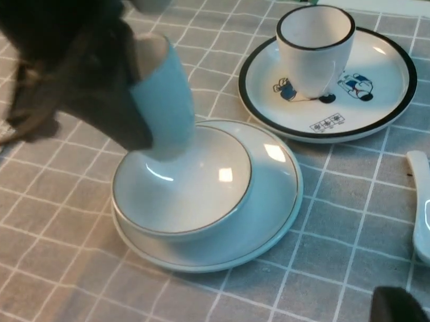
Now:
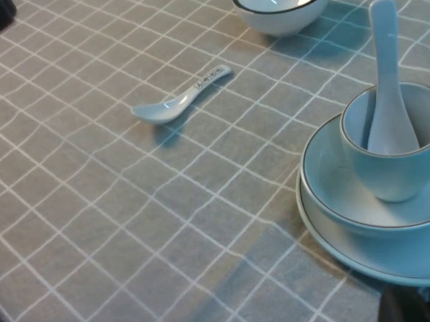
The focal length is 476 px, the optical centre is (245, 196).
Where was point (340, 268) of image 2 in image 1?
[163, 272]
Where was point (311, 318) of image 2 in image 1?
[145, 321]
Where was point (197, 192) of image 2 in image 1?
[20, 238]
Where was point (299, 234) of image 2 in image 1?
[123, 253]
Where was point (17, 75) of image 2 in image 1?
out of view
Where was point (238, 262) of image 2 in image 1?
[71, 292]
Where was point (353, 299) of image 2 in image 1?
[178, 295]
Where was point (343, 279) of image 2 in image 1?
[167, 281]
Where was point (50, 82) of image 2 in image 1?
out of view
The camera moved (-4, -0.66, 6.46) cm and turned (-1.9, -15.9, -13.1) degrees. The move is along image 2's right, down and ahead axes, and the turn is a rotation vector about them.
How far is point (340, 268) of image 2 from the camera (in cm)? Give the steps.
In image 1: (163, 272)
Lens distortion: small
Corrected for the turn = (163, 272) rotated by (1.9, 15.9, 13.1) degrees = (282, 250)
Disparity in x = 282 - 340 = -58 px
Pixels from centre = 282 - 245 = 37 px
Depth = (focal length × move right - pixels from centre × move ahead) / disparity = (476 × (-4) - 37 × 6.46) / (-58) = (-1904 - 239.02) / (-58) = -2143.02 / (-58) = 36.9 cm
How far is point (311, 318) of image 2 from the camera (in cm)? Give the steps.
In image 1: (145, 321)
Lens distortion: small
Corrected for the turn = (145, 321) rotated by (1.9, 15.9, 13.1) degrees = (255, 291)
Disparity in x = 255 - 311 = -56 px
Pixels from centre = 255 - 245 = 10 px
Depth = (focal length × move right - pixels from centre × move ahead) / disparity = (476 × (-4) - 10 × 6.46) / (-56) = (-1904 - 64.6) / (-56) = -1968.6 / (-56) = 35.2 cm
